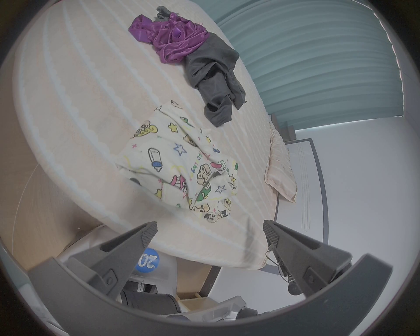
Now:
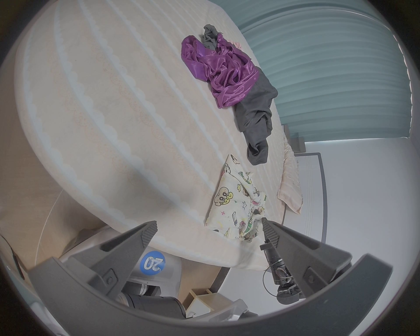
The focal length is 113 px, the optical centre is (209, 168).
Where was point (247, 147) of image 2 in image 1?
[204, 104]
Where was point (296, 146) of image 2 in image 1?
[286, 135]
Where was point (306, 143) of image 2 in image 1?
[296, 131]
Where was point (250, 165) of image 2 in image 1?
[211, 125]
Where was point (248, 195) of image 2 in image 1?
[196, 145]
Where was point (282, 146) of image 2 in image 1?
[267, 129]
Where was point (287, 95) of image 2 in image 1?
[271, 82]
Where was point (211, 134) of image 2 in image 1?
[145, 78]
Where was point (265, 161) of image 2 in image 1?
[228, 120]
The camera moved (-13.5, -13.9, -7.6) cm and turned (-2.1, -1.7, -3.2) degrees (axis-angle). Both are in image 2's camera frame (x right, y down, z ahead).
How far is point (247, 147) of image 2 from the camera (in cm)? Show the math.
Same point in image 1: (204, 104)
Lens distortion: too large to triangulate
Depth by eye ≈ 40.7 cm
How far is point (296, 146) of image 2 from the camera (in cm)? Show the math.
Same point in image 1: (286, 135)
Lens distortion: too large to triangulate
Depth by eye ≈ 138.1 cm
